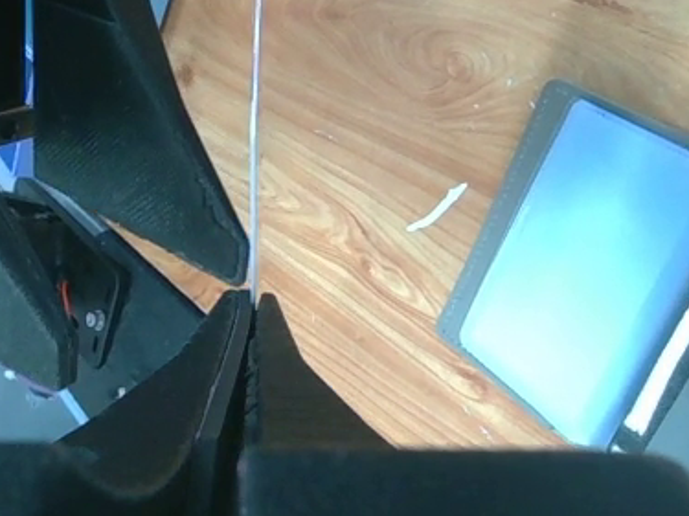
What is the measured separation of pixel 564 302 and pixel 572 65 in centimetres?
8.2

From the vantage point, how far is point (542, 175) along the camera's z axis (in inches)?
10.59

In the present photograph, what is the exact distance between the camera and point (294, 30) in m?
0.384

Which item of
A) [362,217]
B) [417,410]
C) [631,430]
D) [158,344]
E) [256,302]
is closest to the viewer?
[256,302]

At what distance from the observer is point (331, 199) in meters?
0.362

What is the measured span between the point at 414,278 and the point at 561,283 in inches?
2.94

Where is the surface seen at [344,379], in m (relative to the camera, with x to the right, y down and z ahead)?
(-0.001, 0.053, 0.353)

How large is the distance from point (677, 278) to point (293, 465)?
0.739ft

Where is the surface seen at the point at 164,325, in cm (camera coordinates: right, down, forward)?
(-10.7, 4.0, 46.5)

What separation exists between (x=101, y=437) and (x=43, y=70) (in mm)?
136

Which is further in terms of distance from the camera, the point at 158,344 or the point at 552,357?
the point at 158,344

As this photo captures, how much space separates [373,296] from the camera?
342mm

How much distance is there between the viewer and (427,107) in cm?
32.2

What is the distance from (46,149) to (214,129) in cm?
23.9

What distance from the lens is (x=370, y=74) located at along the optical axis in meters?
0.345

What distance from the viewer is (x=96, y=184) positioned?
191mm

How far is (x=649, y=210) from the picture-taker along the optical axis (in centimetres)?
24.3

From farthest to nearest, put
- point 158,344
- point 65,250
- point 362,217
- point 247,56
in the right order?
point 65,250 → point 158,344 → point 247,56 → point 362,217

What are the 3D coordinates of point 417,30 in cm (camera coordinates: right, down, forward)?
(3.0, -9.5, 32.5)

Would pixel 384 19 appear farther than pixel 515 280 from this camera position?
Yes

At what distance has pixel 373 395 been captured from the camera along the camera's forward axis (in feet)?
1.118

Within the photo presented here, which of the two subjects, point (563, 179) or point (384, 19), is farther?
point (384, 19)

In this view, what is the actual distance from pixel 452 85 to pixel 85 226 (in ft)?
1.026
